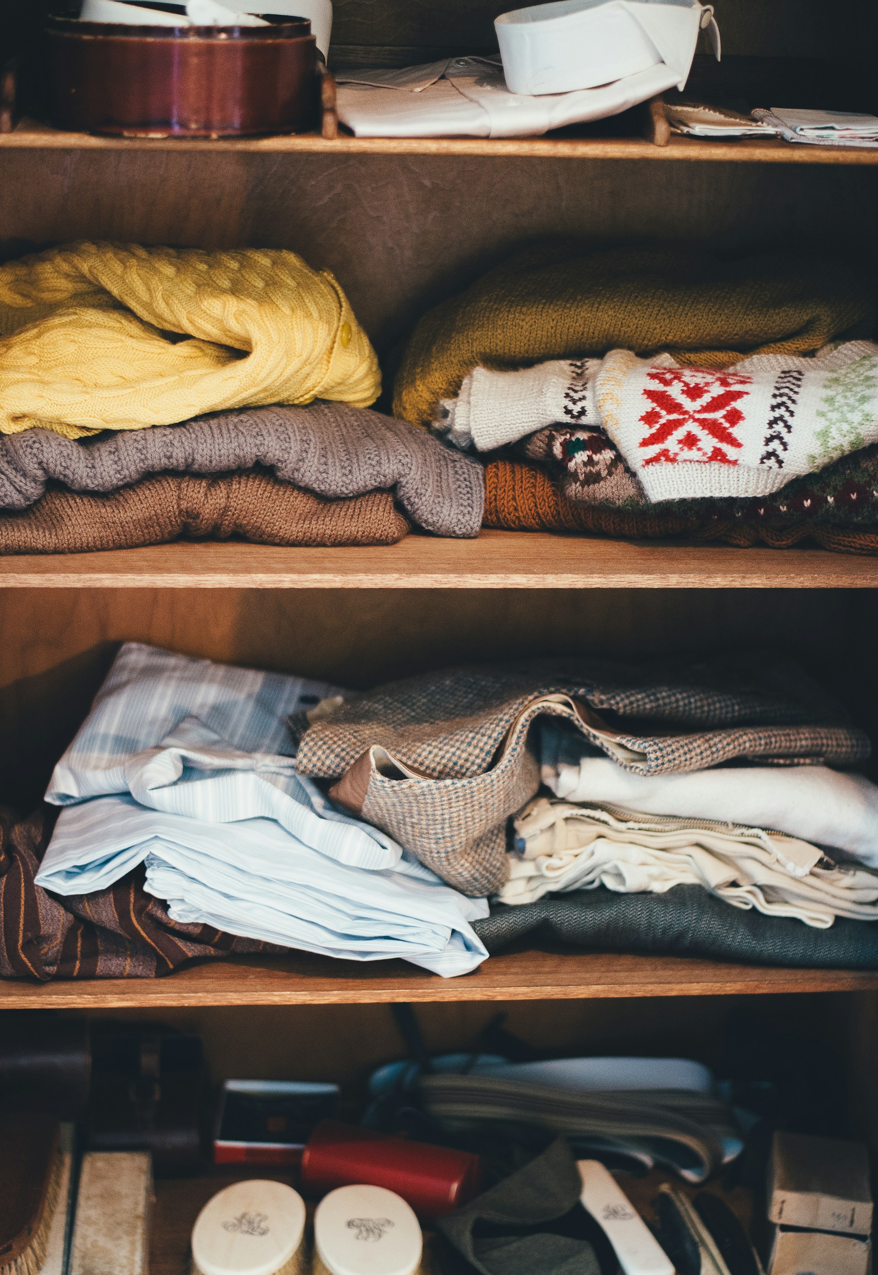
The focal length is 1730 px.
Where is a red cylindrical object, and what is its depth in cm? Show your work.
Position in the image: (390, 1167)
Edge pixels: (305, 1150), (479, 1185)
Apparent span = √((479 − 305)² + (1185 − 1150)²) = 177 px
True span ≈ 11.5 cm
Depth = focal length × true span ÷ apparent span = 1730 × 11.5 ÷ 177 = 112.4 cm
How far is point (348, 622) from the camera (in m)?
1.174
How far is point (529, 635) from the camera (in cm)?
118.8
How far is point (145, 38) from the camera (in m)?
0.846
